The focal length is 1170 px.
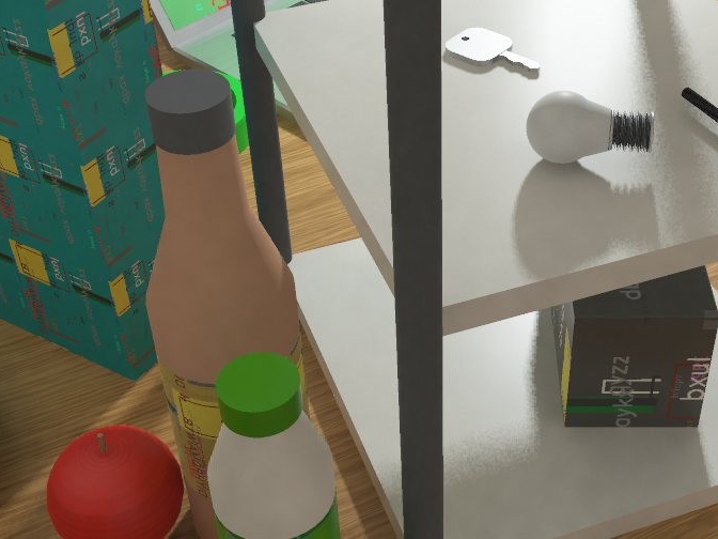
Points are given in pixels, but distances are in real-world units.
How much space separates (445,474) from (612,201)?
16.9 centimetres

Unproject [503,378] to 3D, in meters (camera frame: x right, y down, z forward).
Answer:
(0.074, 0.056, 0.602)

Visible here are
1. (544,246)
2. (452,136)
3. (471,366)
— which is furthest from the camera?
(471,366)

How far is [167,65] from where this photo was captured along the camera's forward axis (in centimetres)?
89.3

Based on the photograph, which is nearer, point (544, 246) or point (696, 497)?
point (544, 246)

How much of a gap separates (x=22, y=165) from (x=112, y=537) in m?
0.185

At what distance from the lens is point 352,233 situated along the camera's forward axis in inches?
28.48

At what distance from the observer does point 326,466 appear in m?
0.440

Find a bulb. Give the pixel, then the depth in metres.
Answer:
(583, 127), 0.457 metres

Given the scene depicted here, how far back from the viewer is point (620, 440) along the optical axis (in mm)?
566

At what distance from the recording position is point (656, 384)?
55.1 cm

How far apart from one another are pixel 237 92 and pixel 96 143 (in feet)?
0.908

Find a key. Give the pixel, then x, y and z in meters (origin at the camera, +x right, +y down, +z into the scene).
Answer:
(486, 49), at (0.059, -0.102, 0.543)

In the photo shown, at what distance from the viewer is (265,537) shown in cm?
43.6

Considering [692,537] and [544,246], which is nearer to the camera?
[544,246]

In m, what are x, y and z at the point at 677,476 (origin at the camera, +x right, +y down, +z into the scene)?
(0.150, 0.097, 0.547)

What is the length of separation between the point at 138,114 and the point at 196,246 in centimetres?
14.8

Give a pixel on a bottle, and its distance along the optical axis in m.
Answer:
(209, 271), 0.442 m

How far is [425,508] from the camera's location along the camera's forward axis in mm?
466

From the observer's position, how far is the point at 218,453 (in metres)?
0.433
